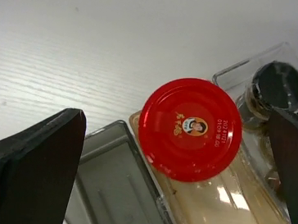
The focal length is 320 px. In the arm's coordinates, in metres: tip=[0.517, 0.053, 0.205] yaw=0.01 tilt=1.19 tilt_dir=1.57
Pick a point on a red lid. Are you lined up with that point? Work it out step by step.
Red lid: at (191, 129)
Going straight down, the gripper lands at: (174, 133)
Gap right in the image ≈ 0.011 m
Gap up in the image ≈ 0.003 m
Image right, in the arm's axes = (cos(yaw), sin(yaw)) = (cos(0.01), sin(0.01)) = (1.000, 0.010)
Image up, in the arm's axes = (-sin(yaw), cos(yaw)) = (-0.010, 1.000)
Move = gap right · image right + gap up · image up = 0.011 · (1.000, 0.010) + 0.003 · (-0.010, 1.000) = (0.011, 0.003) m
New position = tip + move = (0.517, 0.053) + (0.011, 0.003) = (0.528, 0.056) m
Length of the move = √(0.011² + 0.003²) = 0.011 m
Lined up (within 0.02 m)? 0.011 < 0.02, so yes
